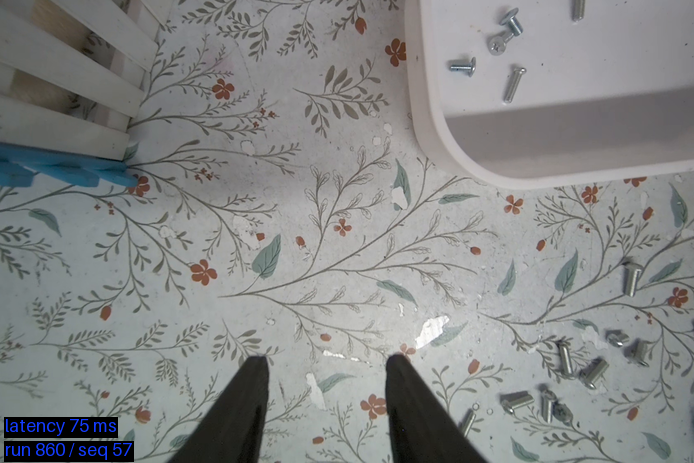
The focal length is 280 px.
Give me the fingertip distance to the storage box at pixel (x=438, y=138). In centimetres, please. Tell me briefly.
I estimate 11.1 cm.

